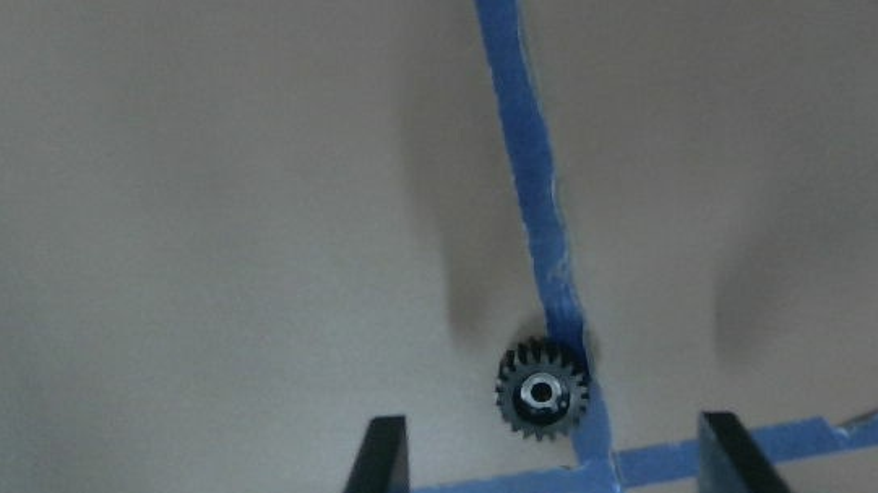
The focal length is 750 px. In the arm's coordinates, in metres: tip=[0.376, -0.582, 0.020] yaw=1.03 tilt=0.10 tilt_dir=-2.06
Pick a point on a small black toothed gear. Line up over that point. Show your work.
Small black toothed gear: pixel (544, 381)
Where the gripper would land: (554, 428)
Error right in the picture ≈ -0.002 m
Error up in the picture ≈ 0.011 m
Picture right, in the arm's axes = (cos(yaw), sin(yaw)) = (cos(1.03), sin(1.03)) = (0.515, 0.857)
Picture up, in the arm's axes = (-sin(yaw), cos(yaw)) = (-0.857, 0.515)
Move = error right × picture right + error up × picture up = -0.002 × (0.515, 0.857) + 0.011 × (-0.857, 0.515) = (-0.010, 0.004) m
Target = tip + move = (0.376, -0.582) + (-0.010, 0.004) = (0.366, -0.578) m
Distance to move = √((-0.010)² + 0.004²) = 0.011 m
Already lined up (within 0.02 m)? 0.011 < 0.02, so yes
